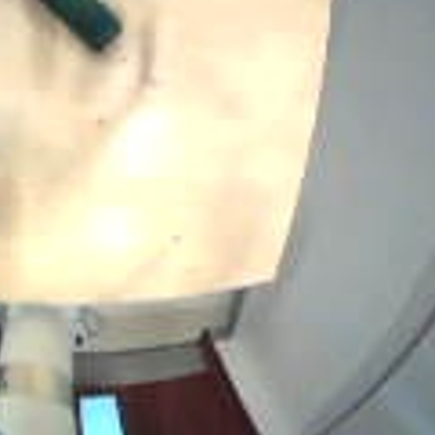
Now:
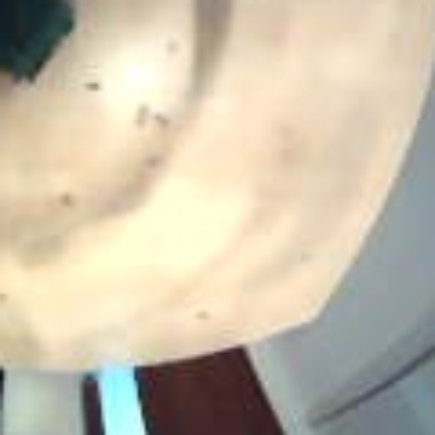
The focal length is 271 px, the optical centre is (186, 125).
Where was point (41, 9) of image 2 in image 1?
[112, 27]
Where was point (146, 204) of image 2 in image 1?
[143, 131]
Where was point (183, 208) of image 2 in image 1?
[163, 137]
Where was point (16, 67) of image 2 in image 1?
[99, 47]
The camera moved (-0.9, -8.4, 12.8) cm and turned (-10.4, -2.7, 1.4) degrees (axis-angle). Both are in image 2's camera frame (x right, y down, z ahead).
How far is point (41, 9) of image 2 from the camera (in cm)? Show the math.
Match in image 1: (112, 27)
Lens distortion: too large to triangulate
Depth ≈ 7.7 cm
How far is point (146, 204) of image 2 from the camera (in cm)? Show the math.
Match in image 1: (143, 131)
Lens distortion: small
Without the rotation = (143, 131) rotated by (10.4, 2.7, -1.4) degrees = (155, 82)
Disparity in y = 82 - 204 = -122 px
Pixels from centre = 82 - 125 = -43 px
Depth = (focal length × move down - pixels from centre × move ahead) / disparity = (271 × (-8.4) - (-43) × 12.8) / (-122) = (-2276.4 - (-550.4)) / (-122) = -1726 / (-122) = 14.1 cm
